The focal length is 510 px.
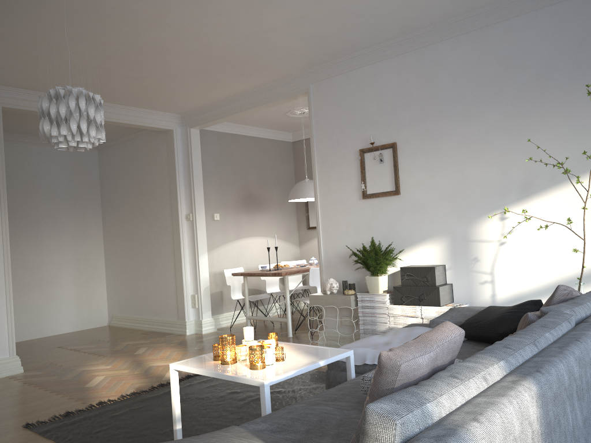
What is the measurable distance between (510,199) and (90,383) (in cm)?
377

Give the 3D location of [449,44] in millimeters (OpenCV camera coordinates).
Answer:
(1262, -1518, 4200)

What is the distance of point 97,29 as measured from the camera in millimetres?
3841

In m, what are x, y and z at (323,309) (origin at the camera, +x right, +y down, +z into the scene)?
(0.28, 0.81, 5.16)

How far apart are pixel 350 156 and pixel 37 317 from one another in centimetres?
497

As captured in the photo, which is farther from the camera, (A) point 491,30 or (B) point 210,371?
(A) point 491,30

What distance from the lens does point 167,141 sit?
6609 millimetres

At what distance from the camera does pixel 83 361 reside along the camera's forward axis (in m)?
5.31

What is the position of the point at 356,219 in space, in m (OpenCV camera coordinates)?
(0.58, -0.10, 4.86)

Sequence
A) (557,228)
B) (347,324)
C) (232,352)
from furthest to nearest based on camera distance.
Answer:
(347,324) > (557,228) > (232,352)

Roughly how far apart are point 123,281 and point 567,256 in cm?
588

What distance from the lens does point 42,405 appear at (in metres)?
3.84

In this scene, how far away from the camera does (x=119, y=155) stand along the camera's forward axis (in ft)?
24.3

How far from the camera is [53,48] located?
413cm

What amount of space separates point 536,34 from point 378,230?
1995 millimetres

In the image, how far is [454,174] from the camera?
166 inches

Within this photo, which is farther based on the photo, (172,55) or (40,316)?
(40,316)

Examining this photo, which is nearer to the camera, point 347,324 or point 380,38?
point 380,38

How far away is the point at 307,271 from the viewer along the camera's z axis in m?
6.07

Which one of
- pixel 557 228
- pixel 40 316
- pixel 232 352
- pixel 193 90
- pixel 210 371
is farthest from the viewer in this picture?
pixel 40 316

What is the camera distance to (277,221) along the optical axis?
7849mm

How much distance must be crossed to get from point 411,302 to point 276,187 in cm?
404

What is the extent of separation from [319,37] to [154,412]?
10.4 ft
